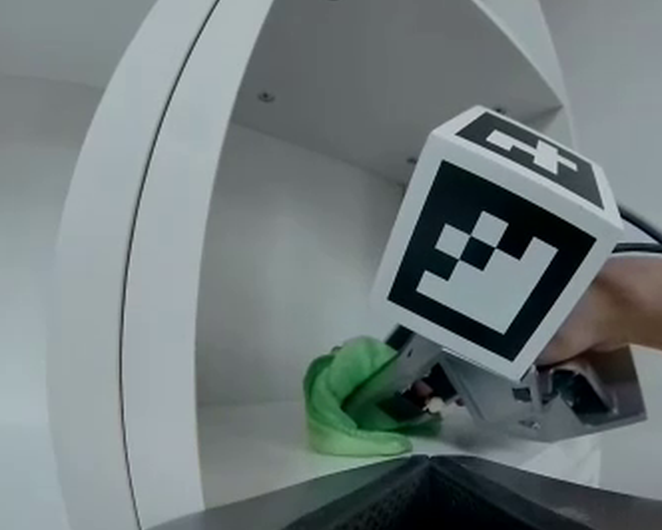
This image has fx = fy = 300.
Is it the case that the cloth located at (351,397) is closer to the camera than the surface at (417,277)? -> No.
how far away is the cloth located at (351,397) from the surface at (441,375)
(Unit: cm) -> The direct distance between the surface at (441,375) and the cloth located at (351,397) works out to 6.9 cm.
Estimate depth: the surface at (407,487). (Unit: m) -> Relative to the camera, the surface at (407,487) sits at a depth of 0.077 m.
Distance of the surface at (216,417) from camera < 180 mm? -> No.
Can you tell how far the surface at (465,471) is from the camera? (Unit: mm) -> The surface at (465,471) sits 77 mm from the camera.
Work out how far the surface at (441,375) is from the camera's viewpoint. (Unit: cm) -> Along the camera's viewing axis, the surface at (441,375) is 13.4 cm out.
